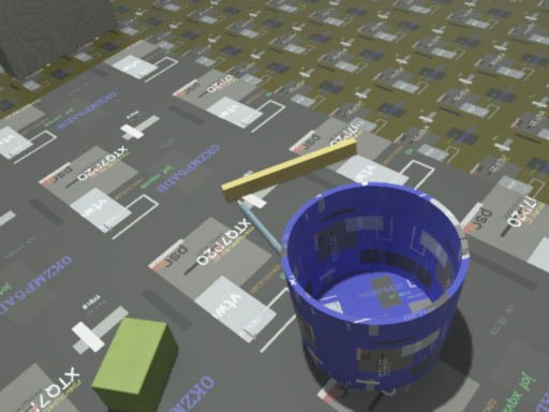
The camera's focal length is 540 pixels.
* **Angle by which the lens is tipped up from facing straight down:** 45 degrees
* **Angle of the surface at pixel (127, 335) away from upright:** 90 degrees
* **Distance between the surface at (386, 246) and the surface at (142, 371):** 9.6 in
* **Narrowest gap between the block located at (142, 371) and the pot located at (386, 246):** 4.4 in
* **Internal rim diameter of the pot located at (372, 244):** 5.2 in
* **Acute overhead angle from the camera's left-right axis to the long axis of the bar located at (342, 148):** 22 degrees
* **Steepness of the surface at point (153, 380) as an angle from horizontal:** 90 degrees
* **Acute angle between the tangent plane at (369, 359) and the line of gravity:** 4 degrees
